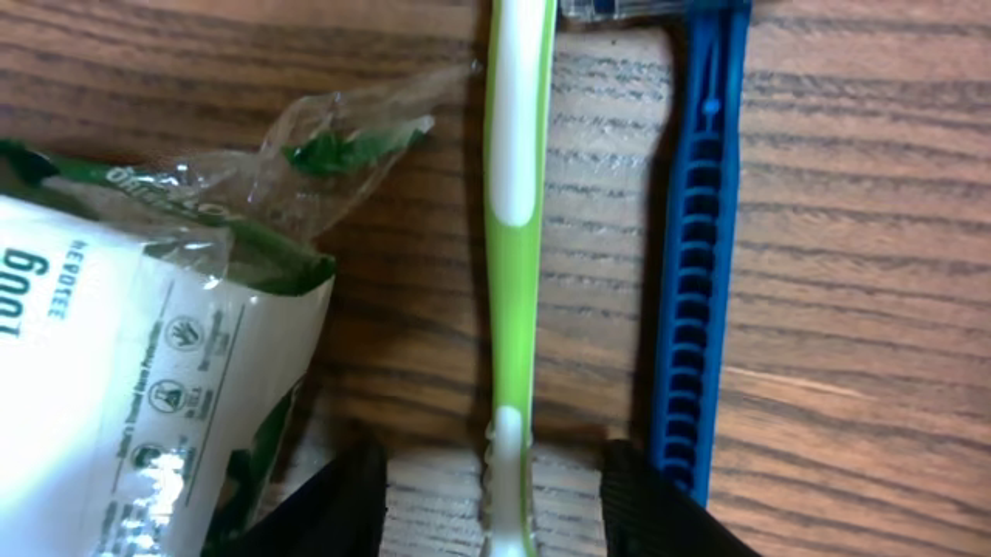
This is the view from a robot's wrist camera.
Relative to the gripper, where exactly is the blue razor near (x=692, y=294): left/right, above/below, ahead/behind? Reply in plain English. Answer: 3.4 cm right, 3.2 cm up and 0.5 cm forward, gripper frame.
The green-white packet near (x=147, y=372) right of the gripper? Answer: No.
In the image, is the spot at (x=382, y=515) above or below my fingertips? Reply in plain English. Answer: In the image, the spot at (x=382, y=515) is below the fingertips.
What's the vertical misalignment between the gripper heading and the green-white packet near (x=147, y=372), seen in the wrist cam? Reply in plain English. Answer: 3.5 cm up relative to the gripper axis.
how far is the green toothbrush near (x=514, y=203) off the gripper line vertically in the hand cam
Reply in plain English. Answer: Shift 4.9 cm up to line up.
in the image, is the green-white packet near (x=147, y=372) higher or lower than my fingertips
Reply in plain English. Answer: In the image, the green-white packet near (x=147, y=372) appears higher than the fingertips.
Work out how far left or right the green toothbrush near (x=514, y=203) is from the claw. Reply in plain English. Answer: About 0.4 cm right, I think.
